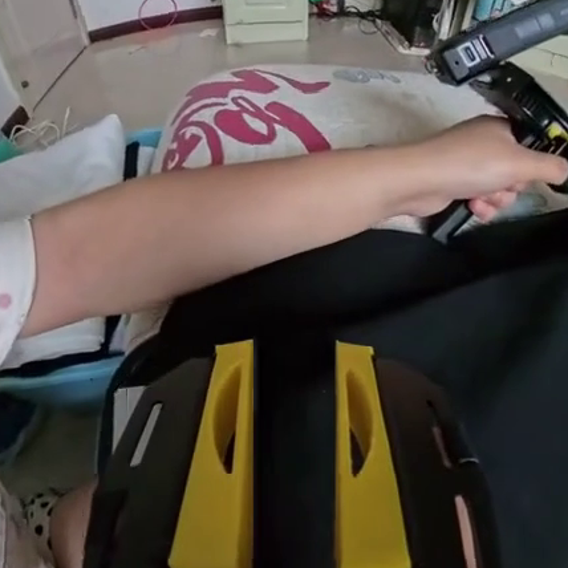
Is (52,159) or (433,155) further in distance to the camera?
(52,159)

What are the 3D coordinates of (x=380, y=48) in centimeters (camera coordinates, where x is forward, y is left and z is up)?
(250.7, -69.1, 177.9)

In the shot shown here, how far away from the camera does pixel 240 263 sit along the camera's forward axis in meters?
0.311

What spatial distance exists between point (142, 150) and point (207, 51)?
7.692ft

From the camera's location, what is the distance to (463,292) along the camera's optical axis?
27.6 cm

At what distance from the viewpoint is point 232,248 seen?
0.303 m

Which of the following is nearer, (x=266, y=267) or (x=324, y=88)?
(x=266, y=267)

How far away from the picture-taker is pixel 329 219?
0.973 ft

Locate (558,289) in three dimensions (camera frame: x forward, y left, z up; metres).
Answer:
(0.273, -0.234, 0.005)

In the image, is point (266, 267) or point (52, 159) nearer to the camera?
point (266, 267)

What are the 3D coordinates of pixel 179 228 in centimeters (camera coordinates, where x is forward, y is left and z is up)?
(29.3, 8.2, 4.5)

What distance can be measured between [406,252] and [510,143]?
130mm

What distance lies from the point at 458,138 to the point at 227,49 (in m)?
2.854

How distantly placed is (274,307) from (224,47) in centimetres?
296.0

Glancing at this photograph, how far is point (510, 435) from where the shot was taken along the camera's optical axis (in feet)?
0.672

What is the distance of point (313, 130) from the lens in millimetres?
461

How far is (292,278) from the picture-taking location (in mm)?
310

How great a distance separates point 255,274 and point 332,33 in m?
3.115

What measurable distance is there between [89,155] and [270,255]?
23.92 inches

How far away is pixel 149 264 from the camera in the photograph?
0.302m

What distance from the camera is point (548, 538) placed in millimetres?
160
